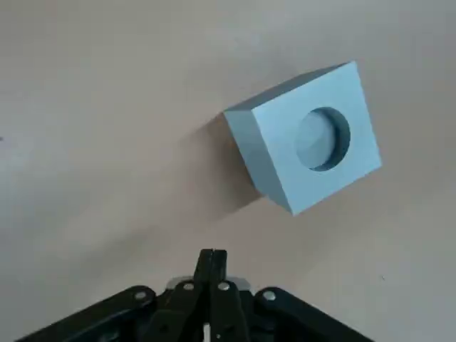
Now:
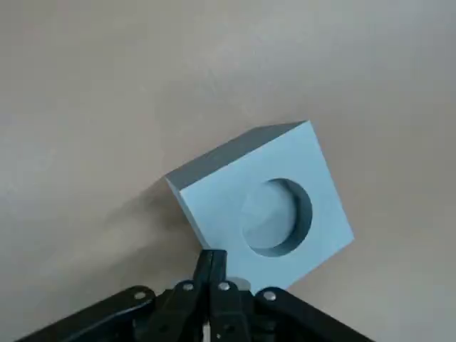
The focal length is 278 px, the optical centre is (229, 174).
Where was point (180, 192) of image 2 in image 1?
[252, 110]
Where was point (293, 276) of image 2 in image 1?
[331, 189]
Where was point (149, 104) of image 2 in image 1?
[213, 49]
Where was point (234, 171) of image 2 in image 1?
[292, 98]
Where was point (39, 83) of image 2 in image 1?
[127, 27]
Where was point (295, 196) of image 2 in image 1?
[335, 127]
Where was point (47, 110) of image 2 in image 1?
[133, 50]
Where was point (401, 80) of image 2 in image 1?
[432, 37]
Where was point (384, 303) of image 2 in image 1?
[398, 242]
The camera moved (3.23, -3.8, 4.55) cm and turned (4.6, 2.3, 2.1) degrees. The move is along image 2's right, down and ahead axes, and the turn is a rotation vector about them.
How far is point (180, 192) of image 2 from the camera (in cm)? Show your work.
In image 1: (252, 110)
Lens distortion: small
Without the rotation = (252, 110) rotated by (-4.6, -2.3, -2.1) degrees = (239, 133)
Shift in x = 239 − 180 = 59 px
Pixels from centre = 239 − 229 = 10 px
Depth = (focal length × move right − pixels from centre × move ahead) ÷ shift = (278 × 3.23 − 10 × 4.55) ÷ 59 = (897.94 − 45.5) ÷ 59 = 852.44 ÷ 59 = 14.4 cm
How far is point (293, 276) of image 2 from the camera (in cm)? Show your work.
In image 1: (331, 189)
Lens distortion: small
Without the rotation = (331, 189) rotated by (-4.6, -2.3, -2.1) degrees = (320, 208)
Shift in y = 208 − 276 = -68 px
Pixels from centre = 208 − 174 = 34 px
Depth = (focal length × move down − pixels from centre × move ahead) ÷ shift = (278 × (-3.8) − 34 × 4.55) ÷ (-68) = (-1056.4 − 154.7) ÷ (-68) = -1211.1 ÷ (-68) = 17.8 cm
